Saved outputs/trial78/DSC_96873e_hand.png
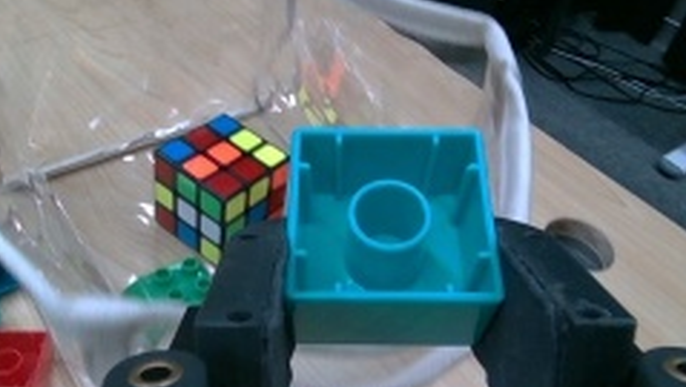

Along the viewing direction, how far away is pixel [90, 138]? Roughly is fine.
Close to 42 centimeters.
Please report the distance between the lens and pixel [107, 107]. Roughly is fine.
Looks like 45 centimeters.
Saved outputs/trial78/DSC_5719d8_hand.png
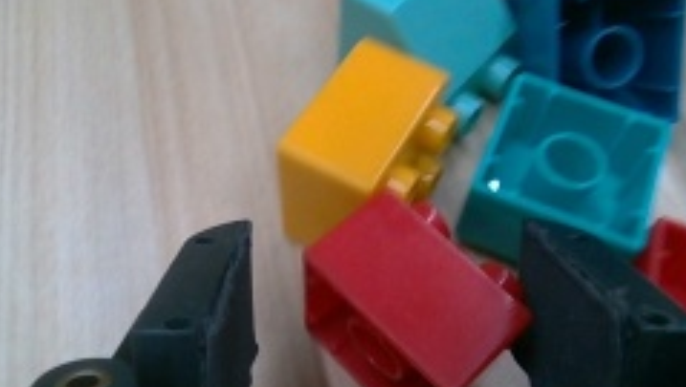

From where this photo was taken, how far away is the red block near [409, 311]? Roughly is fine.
Close to 8 centimeters.
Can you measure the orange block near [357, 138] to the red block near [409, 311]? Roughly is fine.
About 4 centimeters.
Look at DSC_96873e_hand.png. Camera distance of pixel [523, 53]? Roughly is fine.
Its depth is about 195 centimeters.
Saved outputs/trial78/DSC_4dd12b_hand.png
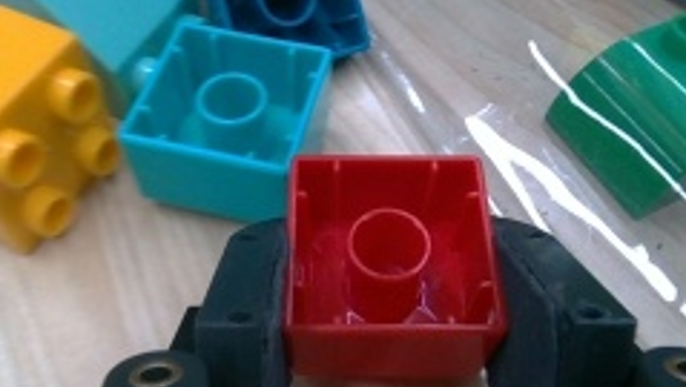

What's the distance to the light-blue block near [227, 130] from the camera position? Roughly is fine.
Roughly 11 centimeters from the viewpoint.
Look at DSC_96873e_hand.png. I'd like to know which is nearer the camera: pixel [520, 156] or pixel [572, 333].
Pixel [572, 333] is closer.
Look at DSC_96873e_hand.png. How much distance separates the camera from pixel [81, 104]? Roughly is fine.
Around 45 centimeters.
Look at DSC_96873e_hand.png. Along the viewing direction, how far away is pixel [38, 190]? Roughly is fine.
I'd estimate 38 centimeters.
